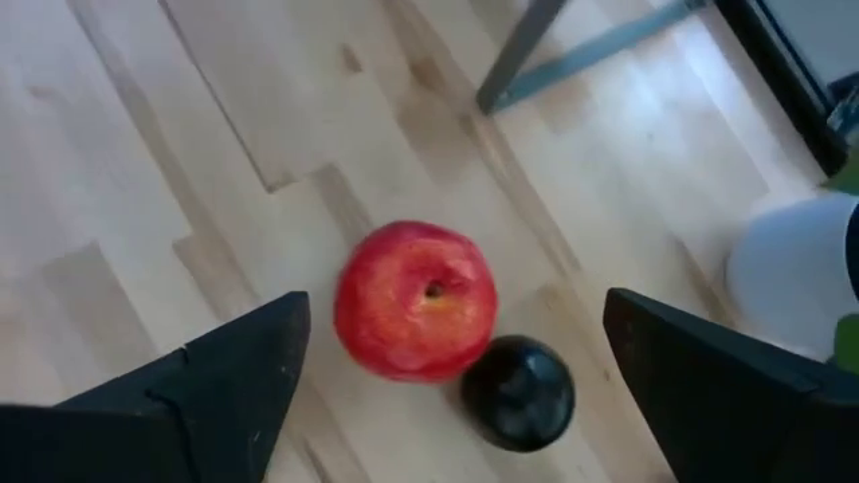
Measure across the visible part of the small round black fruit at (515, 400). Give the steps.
True span ≈ 5.4 cm
Edge pixels: (486, 437), (555, 353)
Span in pixels = sqrt((555 - 486)^2 + (437 - 353)^2) = 109 px
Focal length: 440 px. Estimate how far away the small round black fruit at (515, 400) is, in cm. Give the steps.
Depth = focal length * true span / span in pixels = 440 * 5.4 / 109 = 21.8 cm
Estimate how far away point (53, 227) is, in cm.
22.4
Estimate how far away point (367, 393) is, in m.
0.24
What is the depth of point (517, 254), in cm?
27.0
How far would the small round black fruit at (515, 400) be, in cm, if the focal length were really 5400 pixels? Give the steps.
Depth = focal length * true span / span in pixels = 5400 * 5.4 / 109 = 267.5 cm
